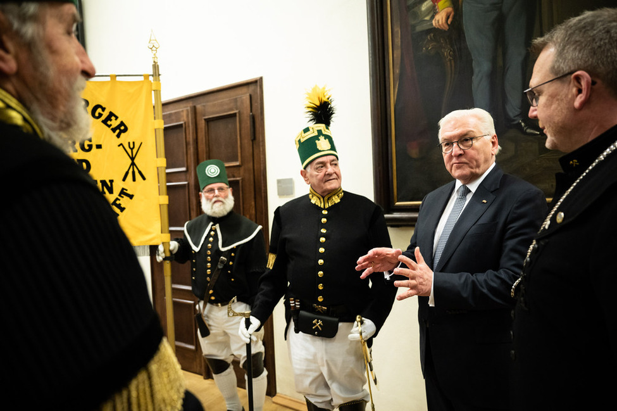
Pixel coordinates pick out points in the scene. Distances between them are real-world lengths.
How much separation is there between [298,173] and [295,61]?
0.90m

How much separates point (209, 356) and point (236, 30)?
2783mm

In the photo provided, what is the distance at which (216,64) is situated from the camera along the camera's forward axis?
3695 mm

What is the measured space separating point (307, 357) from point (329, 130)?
1.30 metres

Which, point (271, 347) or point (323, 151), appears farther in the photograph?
point (271, 347)

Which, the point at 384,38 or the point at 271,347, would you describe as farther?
the point at 271,347

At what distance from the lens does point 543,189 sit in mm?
2170

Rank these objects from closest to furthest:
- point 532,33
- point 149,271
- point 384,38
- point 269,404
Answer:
1. point 532,33
2. point 384,38
3. point 269,404
4. point 149,271

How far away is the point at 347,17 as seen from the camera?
9.47 feet

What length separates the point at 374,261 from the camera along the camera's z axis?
5.81 ft

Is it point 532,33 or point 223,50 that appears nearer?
point 532,33

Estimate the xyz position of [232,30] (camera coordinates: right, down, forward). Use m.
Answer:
(-0.68, -1.57, 3.57)

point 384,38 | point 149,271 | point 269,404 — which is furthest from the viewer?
point 149,271

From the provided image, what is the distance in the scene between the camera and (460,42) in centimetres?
238

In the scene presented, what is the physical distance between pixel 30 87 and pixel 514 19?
2.39 meters

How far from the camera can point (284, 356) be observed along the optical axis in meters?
3.33

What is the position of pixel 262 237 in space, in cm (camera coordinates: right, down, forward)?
(-36, 25, 306)

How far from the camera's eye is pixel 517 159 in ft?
7.29

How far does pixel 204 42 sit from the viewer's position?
12.4 ft

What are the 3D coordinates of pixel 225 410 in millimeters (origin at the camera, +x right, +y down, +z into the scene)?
(-695, 1714, 3318)

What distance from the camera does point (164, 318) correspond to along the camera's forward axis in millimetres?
4285

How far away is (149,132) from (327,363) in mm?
1984

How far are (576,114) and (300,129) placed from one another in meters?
2.30
